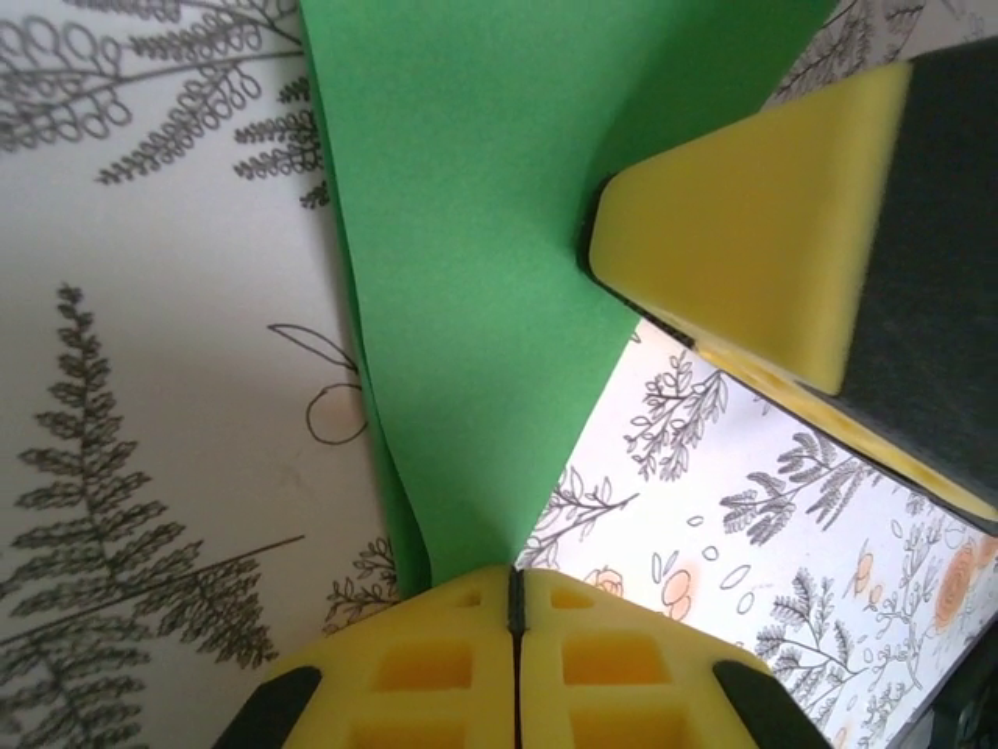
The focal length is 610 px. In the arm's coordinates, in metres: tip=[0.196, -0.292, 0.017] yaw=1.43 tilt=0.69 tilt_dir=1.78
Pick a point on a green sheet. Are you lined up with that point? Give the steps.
Green sheet: at (476, 117)
Spot straight below the gripper: (497, 584)
Offset right in the picture ≈ -0.005 m
Offset up in the picture ≈ 0.069 m
Picture right, in the arm's axes = (cos(yaw), sin(yaw)) = (cos(1.43), sin(1.43)) = (0.140, 0.990)
Picture up, in the arm's axes = (-sin(yaw), cos(yaw)) = (-0.990, 0.140)
Move = offset right * picture right + offset up * picture up = -0.005 * (0.140, 0.990) + 0.069 * (-0.990, 0.140) = (-0.069, 0.005) m
Goal = tip + move = (0.196, -0.292) + (-0.069, 0.005) = (0.127, -0.287) m
Length of the move = sqrt((-0.069)^2 + 0.005^2) = 0.069 m
Lined up (within 0.02 m)? 0.069 >= 0.02, so no
